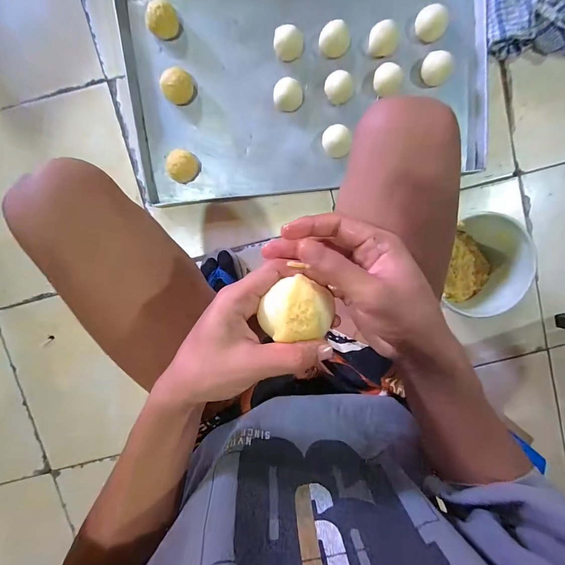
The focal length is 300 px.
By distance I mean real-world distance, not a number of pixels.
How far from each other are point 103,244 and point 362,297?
10.28 inches

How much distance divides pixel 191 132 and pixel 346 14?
398 mm

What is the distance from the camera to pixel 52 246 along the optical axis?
27.6 cm

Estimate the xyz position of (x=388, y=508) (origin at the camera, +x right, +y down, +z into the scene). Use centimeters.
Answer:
(8.7, 18.4, 24.3)

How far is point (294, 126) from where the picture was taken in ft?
2.080

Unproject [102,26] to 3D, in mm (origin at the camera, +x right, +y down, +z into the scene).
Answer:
(-381, -542, 632)

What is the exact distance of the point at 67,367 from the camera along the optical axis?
31.46 inches

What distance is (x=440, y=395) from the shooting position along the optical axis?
234 mm

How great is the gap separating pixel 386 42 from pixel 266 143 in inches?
12.45

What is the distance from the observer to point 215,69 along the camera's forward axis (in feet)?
2.032

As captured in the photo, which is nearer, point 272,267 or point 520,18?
point 272,267

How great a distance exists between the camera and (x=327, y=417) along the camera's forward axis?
0.325 metres

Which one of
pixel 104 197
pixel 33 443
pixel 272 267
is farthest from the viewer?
pixel 33 443

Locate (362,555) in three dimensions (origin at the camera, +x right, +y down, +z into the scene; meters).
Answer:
(0.057, 0.193, 0.210)

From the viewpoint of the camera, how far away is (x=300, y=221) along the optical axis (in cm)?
21.3

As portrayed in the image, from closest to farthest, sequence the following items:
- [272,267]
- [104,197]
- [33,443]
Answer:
[272,267] < [104,197] < [33,443]

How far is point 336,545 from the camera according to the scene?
0.217 metres

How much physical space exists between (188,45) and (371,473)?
0.802 meters

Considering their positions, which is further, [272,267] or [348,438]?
[348,438]

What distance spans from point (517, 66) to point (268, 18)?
0.529m

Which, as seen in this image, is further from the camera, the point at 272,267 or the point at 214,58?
the point at 214,58

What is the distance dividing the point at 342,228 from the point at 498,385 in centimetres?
71.2

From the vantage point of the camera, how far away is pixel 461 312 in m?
0.576
